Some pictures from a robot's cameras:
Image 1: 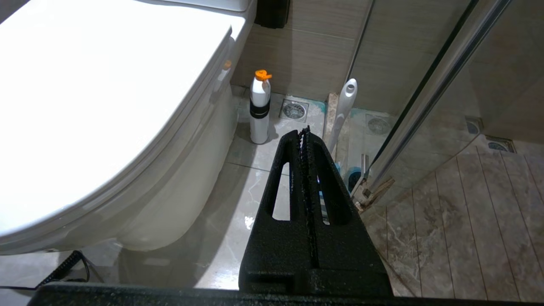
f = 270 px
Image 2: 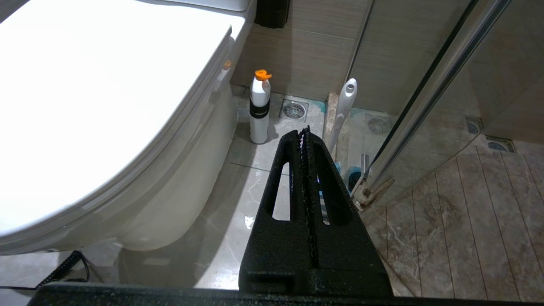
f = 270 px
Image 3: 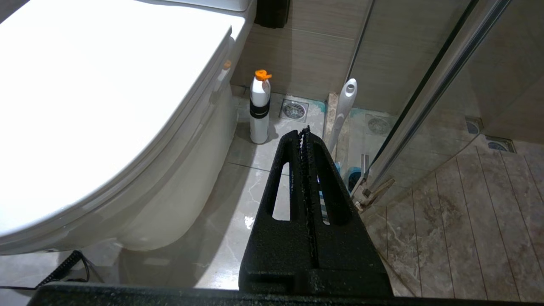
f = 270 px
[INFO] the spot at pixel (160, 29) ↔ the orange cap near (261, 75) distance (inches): 11.1
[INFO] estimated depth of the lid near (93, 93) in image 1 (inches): 16.1
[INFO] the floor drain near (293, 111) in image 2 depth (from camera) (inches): 41.0
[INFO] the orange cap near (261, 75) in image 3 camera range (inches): 28.7
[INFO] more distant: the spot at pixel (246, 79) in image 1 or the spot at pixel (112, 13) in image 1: spot at pixel (246, 79) in image 1
